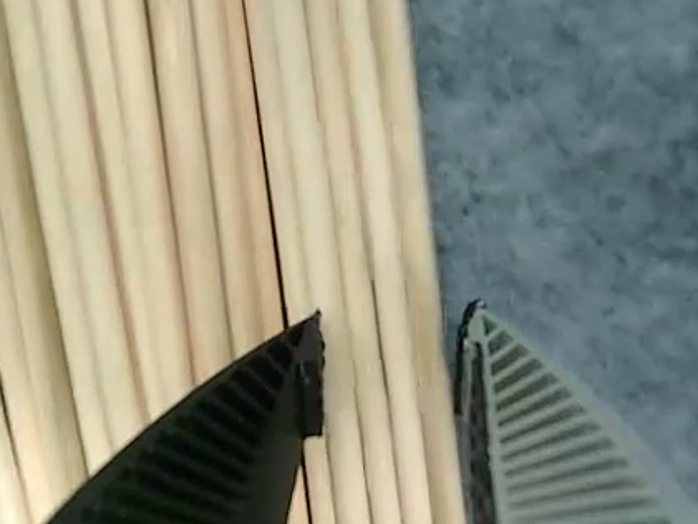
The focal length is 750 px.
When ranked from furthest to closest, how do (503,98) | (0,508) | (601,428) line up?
(0,508) → (503,98) → (601,428)

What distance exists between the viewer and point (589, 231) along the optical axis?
0.12 m

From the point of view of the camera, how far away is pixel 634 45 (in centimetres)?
11.7

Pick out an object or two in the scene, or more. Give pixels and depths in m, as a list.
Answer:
- wooden chopsticks (135,161): 0.126 m

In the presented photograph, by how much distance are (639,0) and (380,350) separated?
0.07 metres

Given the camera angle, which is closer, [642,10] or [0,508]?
[642,10]

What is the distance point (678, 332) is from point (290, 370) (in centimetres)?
6.6

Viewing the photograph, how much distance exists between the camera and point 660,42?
116mm

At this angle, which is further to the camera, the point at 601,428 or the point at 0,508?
the point at 0,508

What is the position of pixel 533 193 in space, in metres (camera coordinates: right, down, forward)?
(0.031, -0.011, 0.123)

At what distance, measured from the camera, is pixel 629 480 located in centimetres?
8.8

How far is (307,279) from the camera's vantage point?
0.13 m

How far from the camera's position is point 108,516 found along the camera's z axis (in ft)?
0.29

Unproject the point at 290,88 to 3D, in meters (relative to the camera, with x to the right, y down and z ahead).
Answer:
(-0.009, -0.028, 0.120)

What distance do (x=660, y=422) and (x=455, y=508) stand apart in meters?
0.04

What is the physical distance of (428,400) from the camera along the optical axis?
13.1 centimetres

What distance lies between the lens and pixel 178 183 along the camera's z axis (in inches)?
4.99
